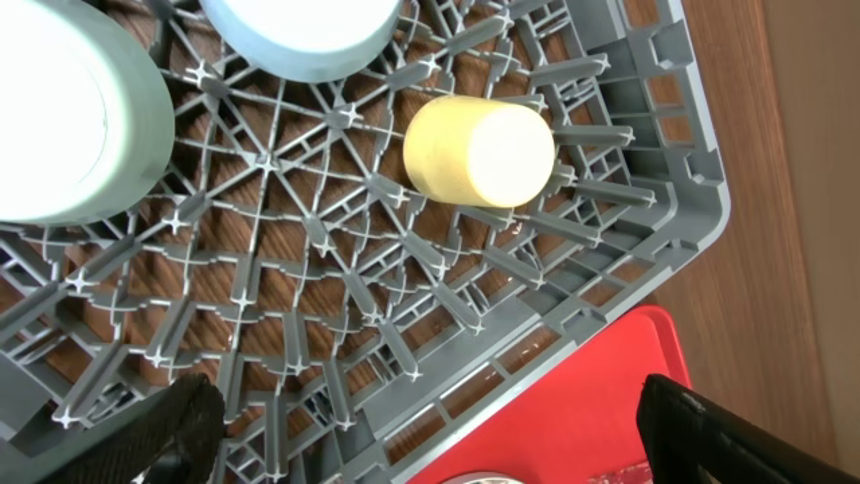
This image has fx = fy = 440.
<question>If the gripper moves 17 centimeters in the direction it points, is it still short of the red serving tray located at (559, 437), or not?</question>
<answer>Yes</answer>
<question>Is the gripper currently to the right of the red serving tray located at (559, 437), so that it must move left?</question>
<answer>No</answer>
